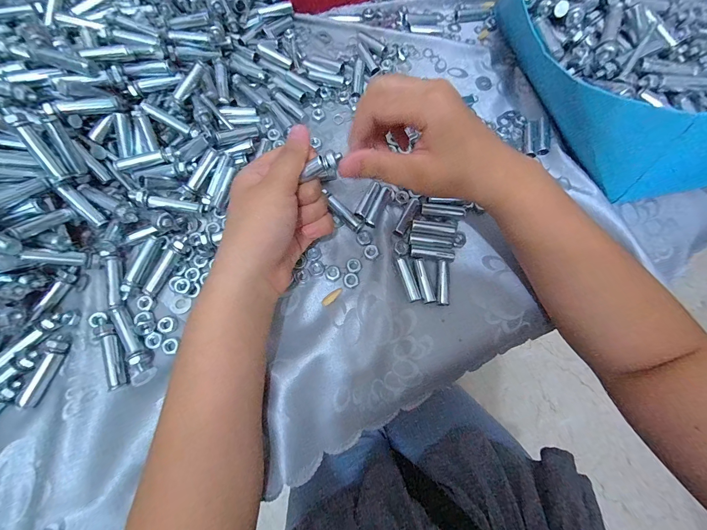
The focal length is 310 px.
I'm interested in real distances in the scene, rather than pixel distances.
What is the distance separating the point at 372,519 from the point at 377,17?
22.98 inches

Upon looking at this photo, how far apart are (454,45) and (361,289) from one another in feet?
1.020

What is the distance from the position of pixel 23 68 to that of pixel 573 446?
4.311ft

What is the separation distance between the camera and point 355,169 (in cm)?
19.7

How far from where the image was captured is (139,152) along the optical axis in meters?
0.291

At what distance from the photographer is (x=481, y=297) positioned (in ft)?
0.911

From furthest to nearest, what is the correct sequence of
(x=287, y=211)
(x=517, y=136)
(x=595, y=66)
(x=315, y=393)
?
(x=517, y=136) → (x=595, y=66) → (x=315, y=393) → (x=287, y=211)

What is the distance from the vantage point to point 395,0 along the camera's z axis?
0.374 m

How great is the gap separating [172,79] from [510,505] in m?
0.556

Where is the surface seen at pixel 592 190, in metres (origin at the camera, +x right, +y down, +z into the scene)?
(0.226, -0.070, 0.298)

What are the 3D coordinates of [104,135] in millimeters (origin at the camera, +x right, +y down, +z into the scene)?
(-225, -117, 284)

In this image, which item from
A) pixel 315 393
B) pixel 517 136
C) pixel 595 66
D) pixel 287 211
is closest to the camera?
pixel 287 211

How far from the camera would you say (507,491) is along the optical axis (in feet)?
1.147

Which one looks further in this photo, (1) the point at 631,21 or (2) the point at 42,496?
(1) the point at 631,21

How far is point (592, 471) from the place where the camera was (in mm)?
896

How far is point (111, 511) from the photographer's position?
21.9 cm

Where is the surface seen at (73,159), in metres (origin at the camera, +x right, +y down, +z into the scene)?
(-0.231, -0.087, 0.260)

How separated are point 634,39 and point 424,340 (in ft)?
1.018

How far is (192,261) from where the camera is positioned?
0.273m

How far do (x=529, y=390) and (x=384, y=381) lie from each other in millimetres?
927

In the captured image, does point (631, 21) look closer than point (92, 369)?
No

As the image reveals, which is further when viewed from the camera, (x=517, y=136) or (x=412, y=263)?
(x=517, y=136)

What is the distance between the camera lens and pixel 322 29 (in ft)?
1.190
